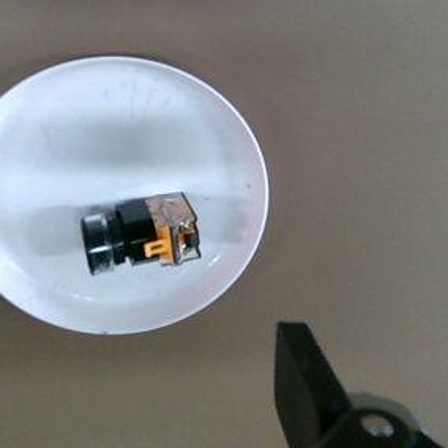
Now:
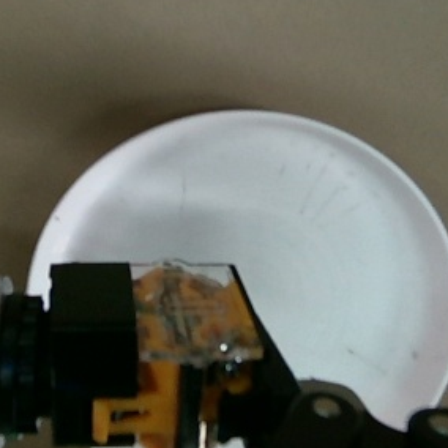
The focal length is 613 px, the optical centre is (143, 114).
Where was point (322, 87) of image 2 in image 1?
[113, 25]
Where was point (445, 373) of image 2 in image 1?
[266, 192]
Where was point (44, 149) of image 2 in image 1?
out of view
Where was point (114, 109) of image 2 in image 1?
out of view
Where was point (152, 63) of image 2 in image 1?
out of view
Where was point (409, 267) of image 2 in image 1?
[220, 129]
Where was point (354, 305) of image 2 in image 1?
[195, 166]
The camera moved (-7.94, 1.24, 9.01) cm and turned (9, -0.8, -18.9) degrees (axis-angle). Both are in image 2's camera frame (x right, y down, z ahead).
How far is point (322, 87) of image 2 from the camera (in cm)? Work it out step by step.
Match in image 1: (113, 25)
Lens distortion: small
Without the rotation = (113, 25) rotated by (-9, 0.8, 18.9) degrees = (136, 117)
Shift in x = 136 - 322 = -186 px
Pixels from centre = 136 - 143 = -7 px
Depth = (focal length * move right - pixels from centre * move ahead) / shift = (613 * (-7.94) - (-7) * 9.01) / (-186) = (-4867.22 - (-63.07)) / (-186) = -4804.15 / (-186) = 25.8 cm
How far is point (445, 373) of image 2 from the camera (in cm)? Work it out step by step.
Match in image 1: (266, 192)
Lens distortion: small
Without the rotation = (266, 192) rotated by (-9, 0.8, 18.9) degrees = (230, 330)
Shift in x = 230 - 445 = -215 px
Pixels from centre = 230 - 143 = 87 px
Depth = (focal length * move right - pixels from centre * move ahead) / shift = (613 * (-7.94) - 87 * 9.01) / (-215) = (-4867.22 - 783.87) / (-215) = -5651.09 / (-215) = 26.3 cm
